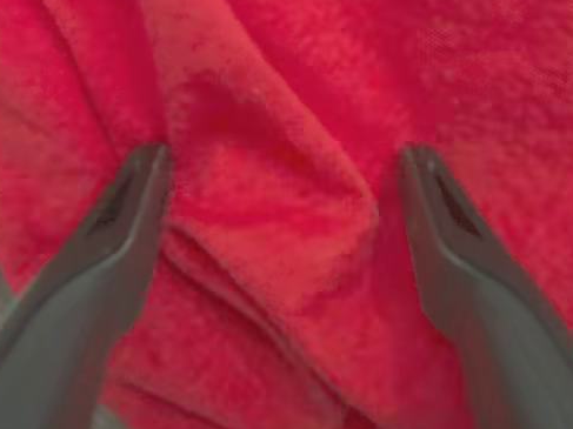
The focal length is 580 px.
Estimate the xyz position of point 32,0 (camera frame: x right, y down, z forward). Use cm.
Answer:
(-4.6, -3.9, 9.9)

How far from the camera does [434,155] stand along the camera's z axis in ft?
0.326

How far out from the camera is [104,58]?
0.333 feet

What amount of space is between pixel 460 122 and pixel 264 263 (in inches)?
1.75

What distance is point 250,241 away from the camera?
10.1cm

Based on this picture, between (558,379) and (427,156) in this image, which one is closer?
(558,379)

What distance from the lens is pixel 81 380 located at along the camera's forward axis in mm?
73

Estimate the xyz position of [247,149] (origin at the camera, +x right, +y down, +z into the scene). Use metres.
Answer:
(-0.007, -0.012, 0.103)

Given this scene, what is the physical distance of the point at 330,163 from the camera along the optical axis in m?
0.103

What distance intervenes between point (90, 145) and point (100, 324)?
41 mm

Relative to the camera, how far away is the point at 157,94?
10.2cm

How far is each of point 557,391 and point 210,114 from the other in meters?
0.066

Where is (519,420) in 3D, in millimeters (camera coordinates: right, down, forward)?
(26, 23, 68)

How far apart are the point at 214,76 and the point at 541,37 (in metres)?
0.057

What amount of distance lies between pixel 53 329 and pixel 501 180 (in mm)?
79

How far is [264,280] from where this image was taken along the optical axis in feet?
0.324

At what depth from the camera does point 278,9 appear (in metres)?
0.099

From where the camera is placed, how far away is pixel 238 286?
10.2 centimetres

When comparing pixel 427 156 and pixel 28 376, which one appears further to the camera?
pixel 427 156

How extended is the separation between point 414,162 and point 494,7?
0.031 meters

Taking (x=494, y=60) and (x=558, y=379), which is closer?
(x=558, y=379)
